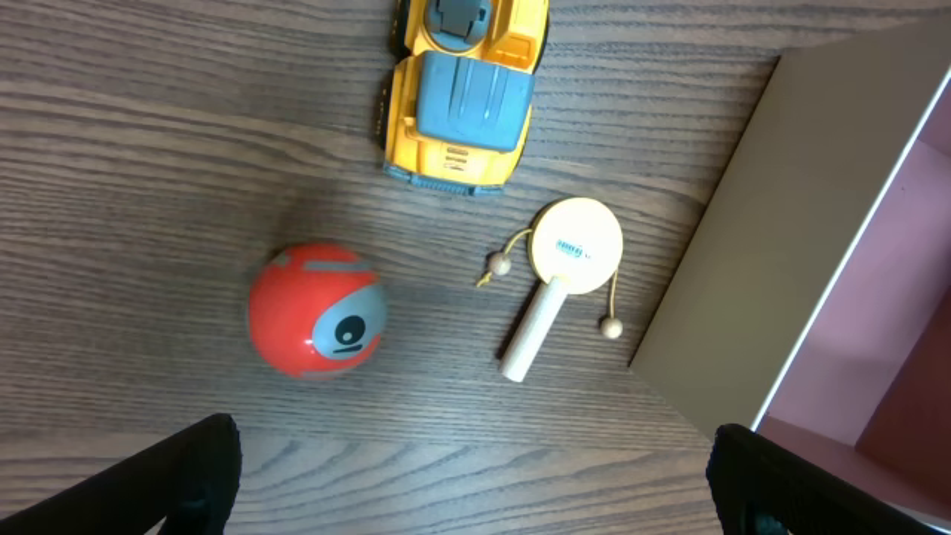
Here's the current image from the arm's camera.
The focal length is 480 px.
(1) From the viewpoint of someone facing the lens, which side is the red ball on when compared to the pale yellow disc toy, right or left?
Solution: right
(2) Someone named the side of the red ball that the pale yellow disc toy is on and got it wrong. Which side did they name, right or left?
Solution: left
